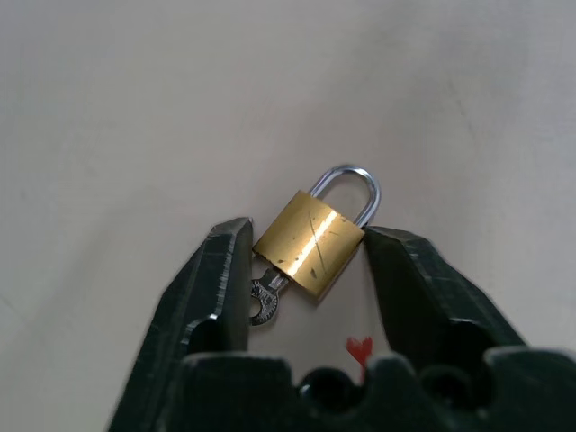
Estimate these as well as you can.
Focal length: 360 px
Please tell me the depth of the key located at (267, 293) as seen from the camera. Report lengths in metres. Roughly 0.102 m
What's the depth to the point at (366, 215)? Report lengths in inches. Roughly 4.3 in
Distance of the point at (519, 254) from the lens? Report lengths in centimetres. Roughly 10.9 cm
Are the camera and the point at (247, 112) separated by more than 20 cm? No
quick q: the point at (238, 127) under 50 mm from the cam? No
